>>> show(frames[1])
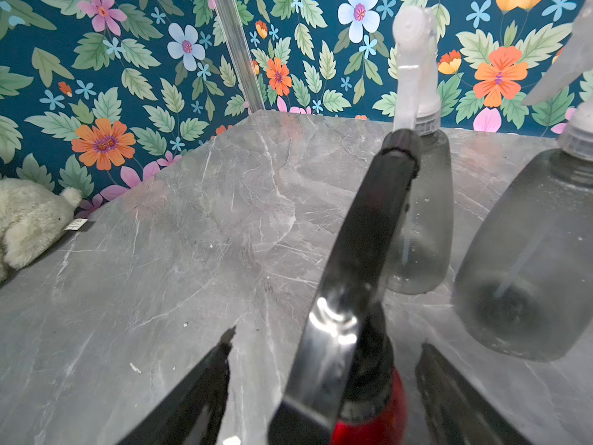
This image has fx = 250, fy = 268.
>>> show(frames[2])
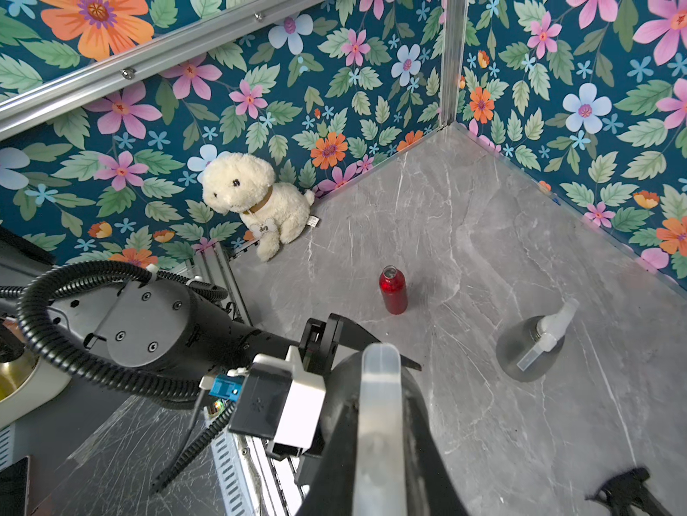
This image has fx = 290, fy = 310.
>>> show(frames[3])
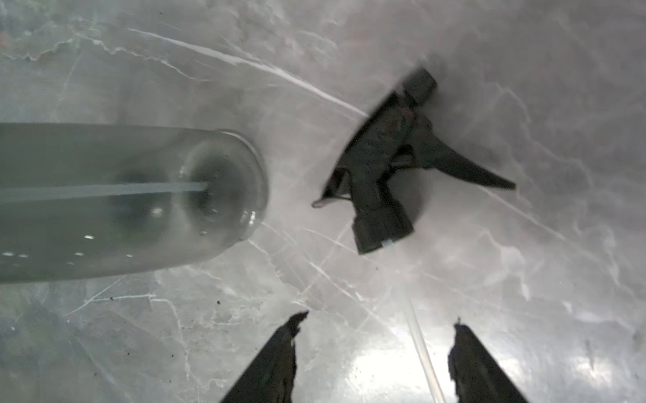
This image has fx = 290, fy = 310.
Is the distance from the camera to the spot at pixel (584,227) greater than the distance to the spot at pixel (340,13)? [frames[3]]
no
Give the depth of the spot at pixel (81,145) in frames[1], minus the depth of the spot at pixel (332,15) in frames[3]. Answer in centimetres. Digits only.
33.7
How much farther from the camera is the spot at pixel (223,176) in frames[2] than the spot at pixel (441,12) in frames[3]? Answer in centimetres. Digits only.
46.2
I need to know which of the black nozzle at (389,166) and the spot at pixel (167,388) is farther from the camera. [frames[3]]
spot at pixel (167,388)
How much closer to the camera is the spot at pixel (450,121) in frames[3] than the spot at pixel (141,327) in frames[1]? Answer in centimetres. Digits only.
13.9
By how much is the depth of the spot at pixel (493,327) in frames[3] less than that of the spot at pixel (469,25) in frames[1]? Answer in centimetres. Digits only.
21.8
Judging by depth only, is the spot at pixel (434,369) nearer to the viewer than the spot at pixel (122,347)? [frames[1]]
yes
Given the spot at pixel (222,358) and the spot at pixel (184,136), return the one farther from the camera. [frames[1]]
spot at pixel (184,136)
